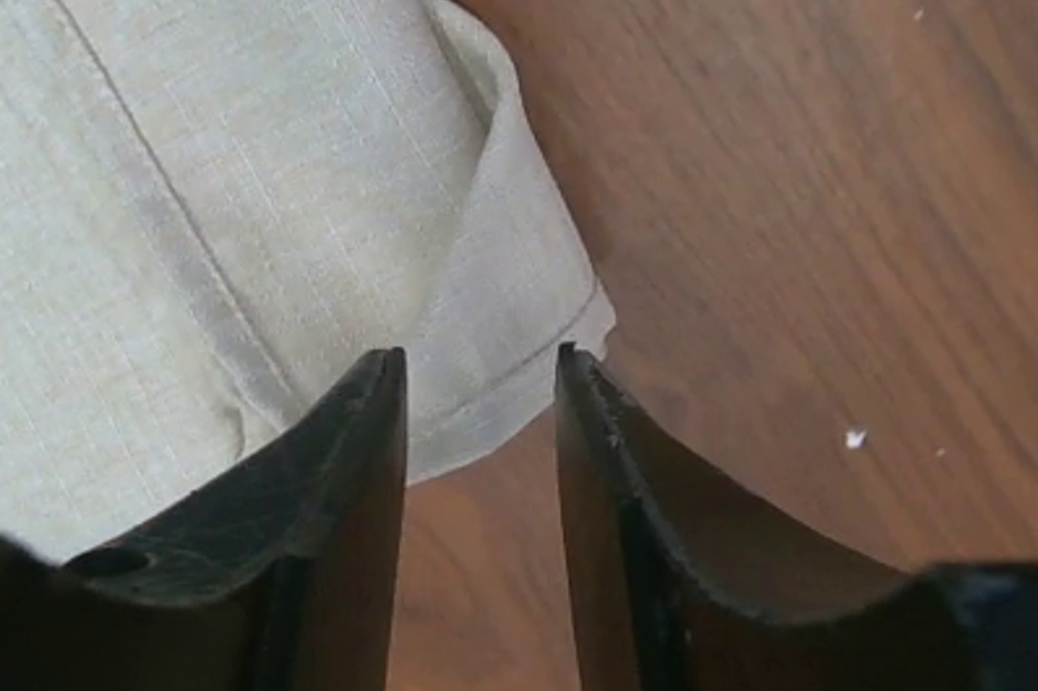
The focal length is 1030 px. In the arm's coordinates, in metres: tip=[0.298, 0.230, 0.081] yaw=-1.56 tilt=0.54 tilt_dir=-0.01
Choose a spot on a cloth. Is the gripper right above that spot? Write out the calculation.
Cloth: pixel (63, 126)
Spot straight below the gripper: (478, 284)
Offset right in the picture ≈ -0.085 m
Offset up in the picture ≈ 0.021 m
Picture right, in the arm's axes = (cos(yaw), sin(yaw)) = (cos(-1.56), sin(-1.56)) = (0.011, -1.000)
Picture up, in the arm's axes = (-sin(yaw), cos(yaw)) = (1.000, 0.011)
Move = offset right × picture right + offset up × picture up = -0.085 × (0.011, -1.000) + 0.021 × (1.000, 0.011) = (0.020, 0.085) m
Goal = tip + move = (0.298, 0.230) + (0.020, 0.085) = (0.318, 0.315) m
Length of the move = √(0.020² + 0.085²) = 0.087 m
Lined up (within 0.02 m)? 0.087 ≥ 0.02, so no
